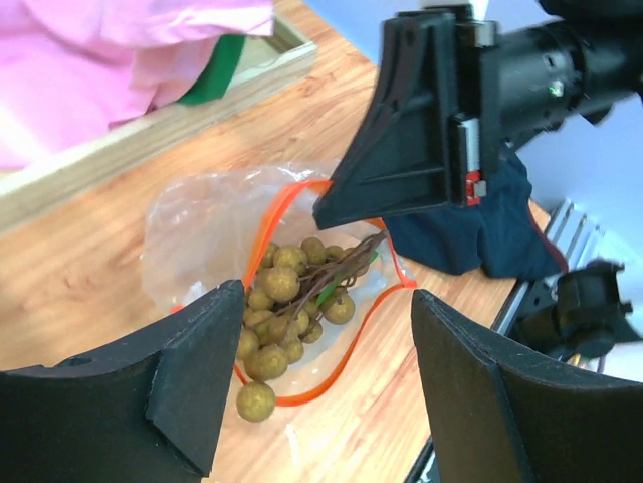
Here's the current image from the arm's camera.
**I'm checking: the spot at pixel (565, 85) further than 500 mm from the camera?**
nope

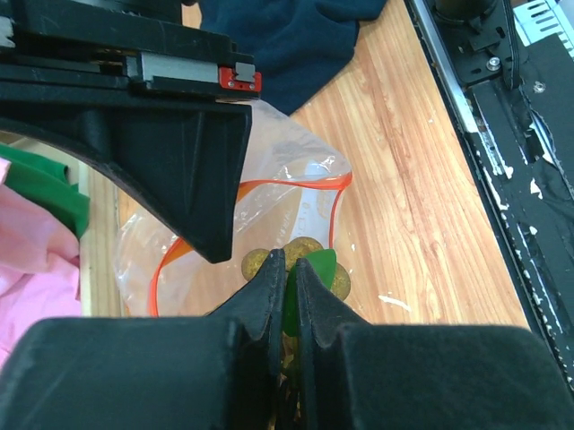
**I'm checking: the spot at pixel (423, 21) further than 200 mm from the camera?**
yep

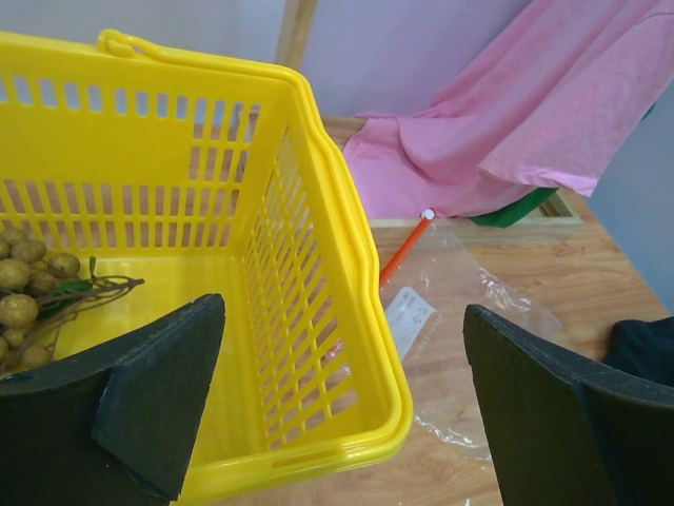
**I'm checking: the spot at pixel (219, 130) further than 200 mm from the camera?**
yep

